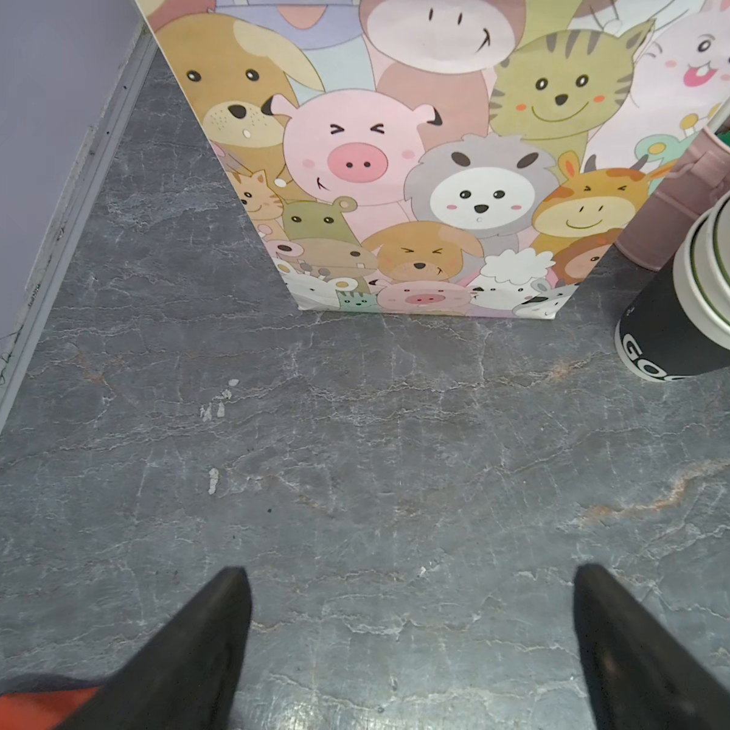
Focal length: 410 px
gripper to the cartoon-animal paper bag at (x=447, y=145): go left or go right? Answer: It's right for the cartoon-animal paper bag at (x=447, y=145).
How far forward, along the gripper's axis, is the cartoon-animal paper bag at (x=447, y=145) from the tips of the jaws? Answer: 137 millimetres or so.
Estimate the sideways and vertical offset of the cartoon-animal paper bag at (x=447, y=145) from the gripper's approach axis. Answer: Go 21 millimetres right and 86 millimetres up.
